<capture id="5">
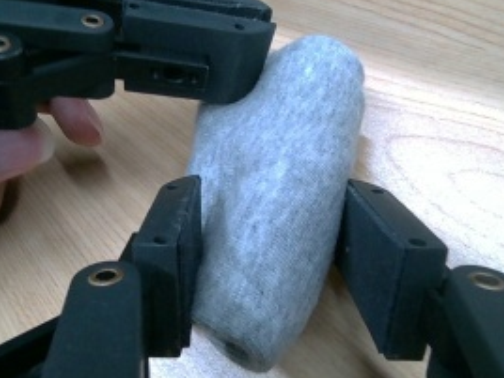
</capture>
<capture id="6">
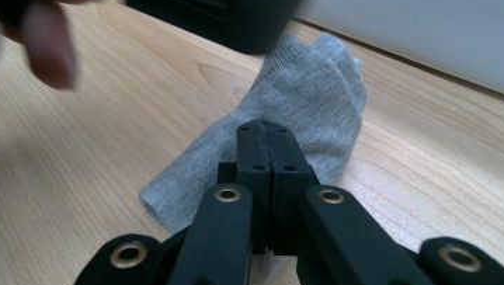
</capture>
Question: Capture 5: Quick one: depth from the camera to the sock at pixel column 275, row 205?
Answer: 8 centimetres

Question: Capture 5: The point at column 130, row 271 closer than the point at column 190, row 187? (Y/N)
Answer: Y

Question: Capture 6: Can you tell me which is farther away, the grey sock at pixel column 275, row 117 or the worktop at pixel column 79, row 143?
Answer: the worktop

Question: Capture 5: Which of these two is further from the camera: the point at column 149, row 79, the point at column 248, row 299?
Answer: the point at column 149, row 79

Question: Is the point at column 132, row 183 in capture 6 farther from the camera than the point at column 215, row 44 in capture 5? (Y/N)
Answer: Y

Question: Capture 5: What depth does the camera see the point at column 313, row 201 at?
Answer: 8 centimetres

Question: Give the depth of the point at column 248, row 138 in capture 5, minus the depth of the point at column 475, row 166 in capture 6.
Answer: -3 centimetres

